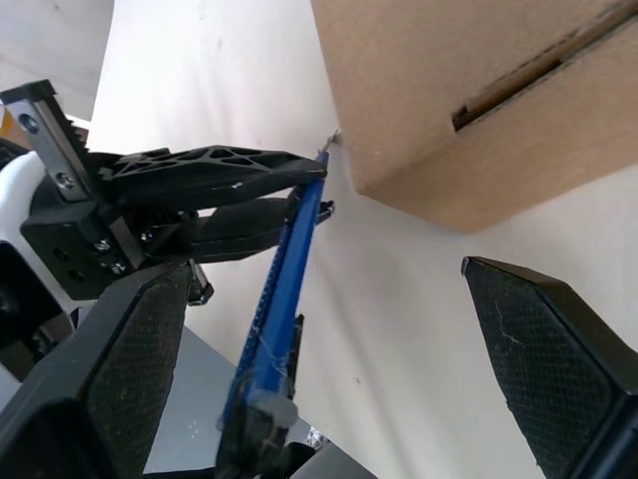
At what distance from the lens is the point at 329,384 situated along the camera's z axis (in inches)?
7.40

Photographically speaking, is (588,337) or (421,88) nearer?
(588,337)

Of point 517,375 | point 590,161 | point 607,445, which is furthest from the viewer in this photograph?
point 590,161

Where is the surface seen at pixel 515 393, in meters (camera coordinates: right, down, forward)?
(0.041, 0.031, 0.077)

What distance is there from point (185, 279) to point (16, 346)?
0.228 feet

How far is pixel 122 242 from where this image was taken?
5.07 inches

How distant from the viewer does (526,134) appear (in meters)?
0.089

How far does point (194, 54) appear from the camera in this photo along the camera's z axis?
0.350m

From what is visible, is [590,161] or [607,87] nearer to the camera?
[607,87]

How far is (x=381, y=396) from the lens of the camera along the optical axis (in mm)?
167

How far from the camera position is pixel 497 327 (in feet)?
0.276

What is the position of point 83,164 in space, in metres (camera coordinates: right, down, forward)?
(-0.072, -0.023, 0.123)

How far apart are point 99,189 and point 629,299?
0.533 ft

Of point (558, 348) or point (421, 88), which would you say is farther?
point (421, 88)

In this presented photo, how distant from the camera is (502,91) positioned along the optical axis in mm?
80

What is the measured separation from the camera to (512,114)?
0.082 metres

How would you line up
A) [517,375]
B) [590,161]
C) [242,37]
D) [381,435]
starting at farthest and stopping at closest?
[242,37], [381,435], [590,161], [517,375]

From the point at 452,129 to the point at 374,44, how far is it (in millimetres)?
36

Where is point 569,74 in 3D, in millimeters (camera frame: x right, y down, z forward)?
(50, -31, 74)

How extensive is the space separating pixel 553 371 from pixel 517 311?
1.3 centimetres

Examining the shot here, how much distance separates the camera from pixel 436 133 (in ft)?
0.287

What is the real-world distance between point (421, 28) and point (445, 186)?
1.54 inches
